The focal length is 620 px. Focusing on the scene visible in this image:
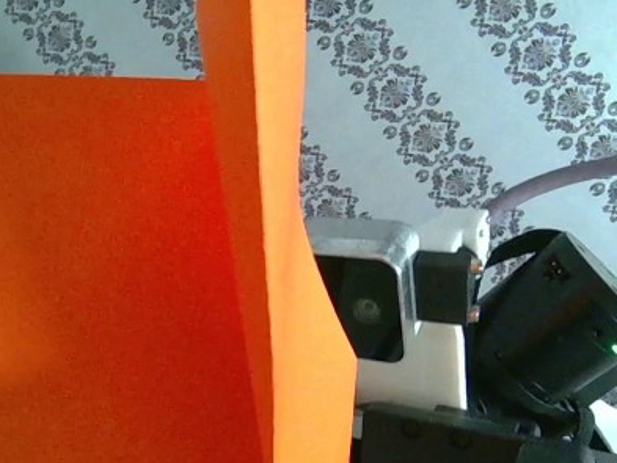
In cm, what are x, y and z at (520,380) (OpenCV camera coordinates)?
(8.8, 6.2, 25.8)

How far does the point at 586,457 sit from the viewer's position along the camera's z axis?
177 mm

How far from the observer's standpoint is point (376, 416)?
202mm

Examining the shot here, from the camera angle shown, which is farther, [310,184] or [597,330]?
[310,184]

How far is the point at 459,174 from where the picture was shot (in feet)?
2.273

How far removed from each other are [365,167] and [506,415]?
18.47 inches

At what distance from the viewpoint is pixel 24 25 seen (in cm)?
74.4

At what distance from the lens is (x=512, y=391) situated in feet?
0.846

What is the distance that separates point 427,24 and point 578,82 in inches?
6.46

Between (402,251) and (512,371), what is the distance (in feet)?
0.347

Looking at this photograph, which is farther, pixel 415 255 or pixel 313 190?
pixel 313 190

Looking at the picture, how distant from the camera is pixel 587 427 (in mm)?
278

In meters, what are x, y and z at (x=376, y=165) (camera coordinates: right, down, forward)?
(0.074, -0.072, 0.705)

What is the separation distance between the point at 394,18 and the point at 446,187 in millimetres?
187

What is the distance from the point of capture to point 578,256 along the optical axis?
25.3cm

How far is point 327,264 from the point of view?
19.2cm

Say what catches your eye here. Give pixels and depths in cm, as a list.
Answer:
- patterned wall (531, 35): 66.0 cm

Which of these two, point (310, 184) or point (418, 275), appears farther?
point (310, 184)
